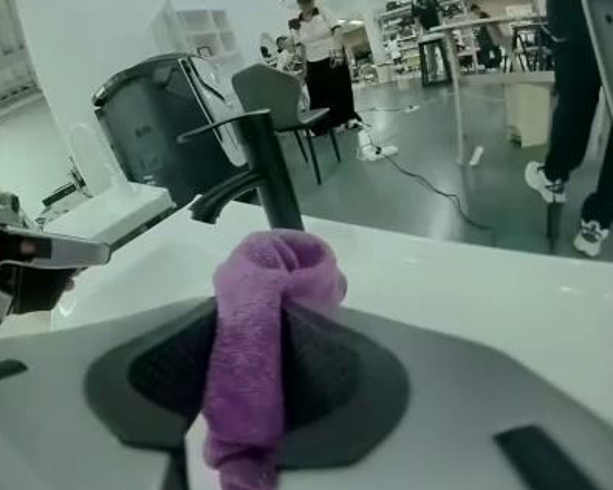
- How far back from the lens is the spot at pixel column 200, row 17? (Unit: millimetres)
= 1583
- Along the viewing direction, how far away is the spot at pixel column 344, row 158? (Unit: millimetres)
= 1636
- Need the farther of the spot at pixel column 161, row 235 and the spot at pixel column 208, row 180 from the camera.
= spot at pixel column 208, row 180
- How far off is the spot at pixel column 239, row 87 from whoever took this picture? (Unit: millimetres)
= 1050
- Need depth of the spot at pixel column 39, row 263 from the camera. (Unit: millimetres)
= 120
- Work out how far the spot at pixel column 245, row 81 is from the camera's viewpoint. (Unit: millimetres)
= 1006
